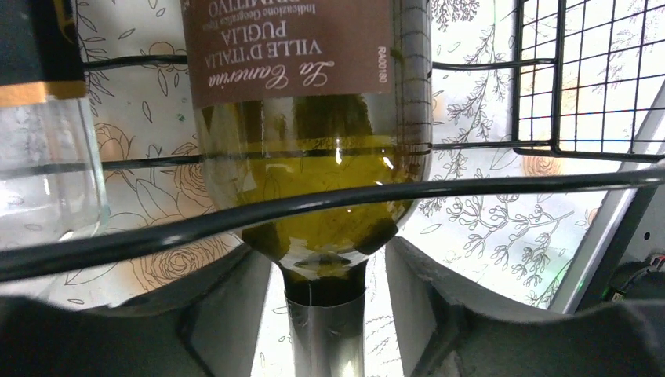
Tell me the distance from the viewpoint to the floral cloth at (486, 213). Tell me briefly.
Maybe 0.204m.
I need to know if the wine bottle at (310, 157) is closer than 0.04m to the camera.
Nope
Compare the depth of point (521, 144) and point (353, 73). Which is farther? Tell me briefly.
Point (521, 144) is the farther one.
How long would a straight line from the wine bottle at (310, 157) to the floral cloth at (486, 213) be? Tell me briefly.
I get 0.160m.
